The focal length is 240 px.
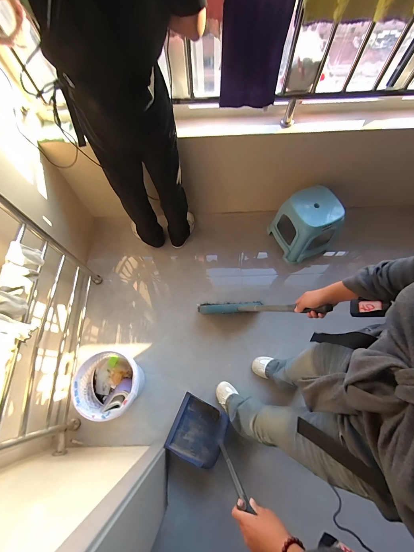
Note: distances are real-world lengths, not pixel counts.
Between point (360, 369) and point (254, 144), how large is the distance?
44.89 inches

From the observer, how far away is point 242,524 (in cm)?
45.9

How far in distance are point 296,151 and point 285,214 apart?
11.74 inches

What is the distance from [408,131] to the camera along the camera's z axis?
1054 millimetres

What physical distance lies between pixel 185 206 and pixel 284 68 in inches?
28.00

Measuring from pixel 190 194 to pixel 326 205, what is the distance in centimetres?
76.4

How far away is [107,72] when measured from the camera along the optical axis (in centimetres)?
67.8

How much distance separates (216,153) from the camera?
1.200 m

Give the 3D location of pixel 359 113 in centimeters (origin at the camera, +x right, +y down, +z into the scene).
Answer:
(70.0, -74.5, 109.9)

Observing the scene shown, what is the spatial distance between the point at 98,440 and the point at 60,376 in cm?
35.3

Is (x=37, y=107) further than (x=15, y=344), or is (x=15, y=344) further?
(x=37, y=107)

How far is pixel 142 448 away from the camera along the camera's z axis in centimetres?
112.8

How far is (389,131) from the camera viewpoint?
105.2 centimetres

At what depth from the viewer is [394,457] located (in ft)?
0.691

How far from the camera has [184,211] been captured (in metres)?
1.345

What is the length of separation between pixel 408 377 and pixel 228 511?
1318 millimetres

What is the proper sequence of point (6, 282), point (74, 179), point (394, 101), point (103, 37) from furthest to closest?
point (74, 179) > point (394, 101) > point (6, 282) > point (103, 37)

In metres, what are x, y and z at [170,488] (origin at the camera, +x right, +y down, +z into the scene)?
(-0.164, 0.961, 1.082)

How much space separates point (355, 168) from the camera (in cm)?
126.3

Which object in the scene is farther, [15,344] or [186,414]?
[186,414]

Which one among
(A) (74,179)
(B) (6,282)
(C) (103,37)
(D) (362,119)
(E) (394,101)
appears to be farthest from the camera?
(A) (74,179)

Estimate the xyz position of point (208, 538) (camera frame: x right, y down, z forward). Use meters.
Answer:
(0.009, 1.141, 1.041)

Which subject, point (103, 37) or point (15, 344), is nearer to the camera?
point (103, 37)
